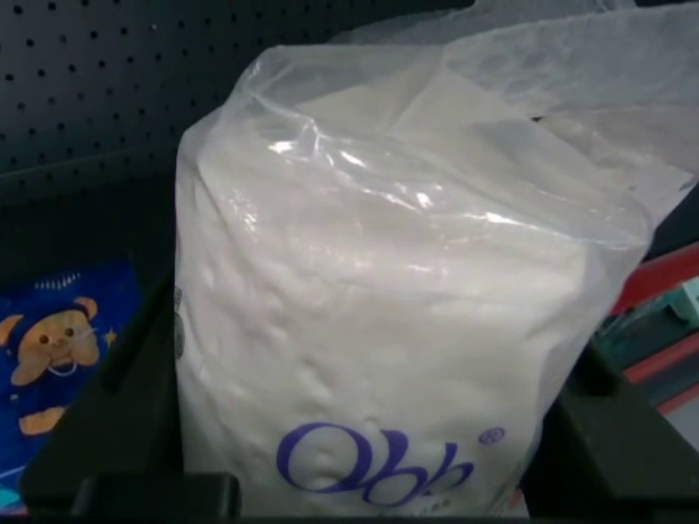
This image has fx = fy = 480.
Of the spot at pixel column 22, row 128 and the spot at pixel column 166, row 176, the shallower in depth is the spot at pixel column 22, row 128.
The real-world distance between the spot at pixel column 166, row 176 and the spot at pixel column 123, row 221 is approximately 7.7cm.
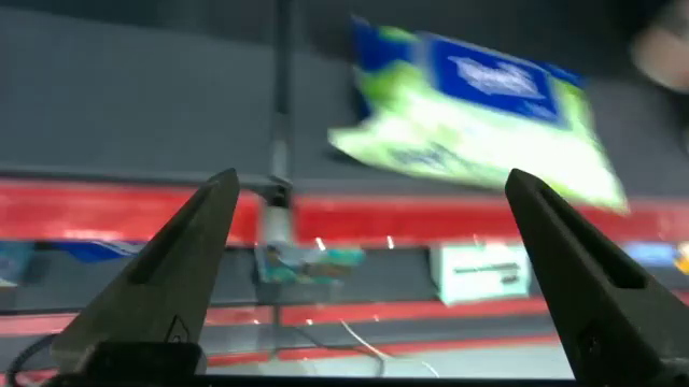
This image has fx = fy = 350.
Of the spot at pixel column 515, row 112 and the spot at pixel column 673, row 111, the shallower in depth is the spot at pixel column 515, row 112.
The real-world distance between the spot at pixel column 145, row 94 and the spot at pixel column 384, row 349 is approximately 96.0cm.
